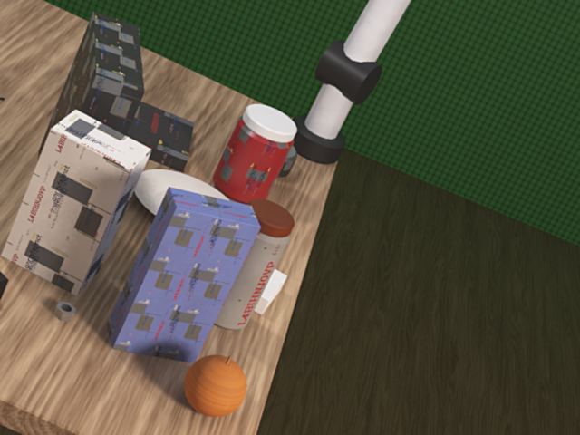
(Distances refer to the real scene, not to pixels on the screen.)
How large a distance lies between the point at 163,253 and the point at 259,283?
175 millimetres

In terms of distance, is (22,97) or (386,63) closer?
(22,97)

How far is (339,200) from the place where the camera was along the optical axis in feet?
13.577

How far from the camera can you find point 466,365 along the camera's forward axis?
3.628 meters

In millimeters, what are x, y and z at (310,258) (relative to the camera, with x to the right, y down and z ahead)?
(54, 109, 3762)

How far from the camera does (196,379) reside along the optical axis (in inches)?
55.07

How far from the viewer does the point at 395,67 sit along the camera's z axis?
4.354 meters

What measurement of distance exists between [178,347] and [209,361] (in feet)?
0.248

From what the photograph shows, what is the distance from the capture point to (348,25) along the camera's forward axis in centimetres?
429.9

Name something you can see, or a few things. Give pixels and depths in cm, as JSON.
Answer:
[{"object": "nut", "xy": [64, 311], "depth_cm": 145.6}, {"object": "jar", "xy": [255, 154], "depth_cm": 180.7}]

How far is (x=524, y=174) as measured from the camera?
4502 mm

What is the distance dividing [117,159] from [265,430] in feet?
5.479

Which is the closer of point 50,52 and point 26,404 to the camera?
point 26,404

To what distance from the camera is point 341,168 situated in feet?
14.237

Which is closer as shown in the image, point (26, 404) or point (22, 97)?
point (26, 404)

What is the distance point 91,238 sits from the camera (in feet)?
4.842

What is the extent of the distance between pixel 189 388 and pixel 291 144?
51.0 centimetres

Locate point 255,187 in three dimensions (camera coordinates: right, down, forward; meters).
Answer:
(-0.045, -0.039, 1.831)
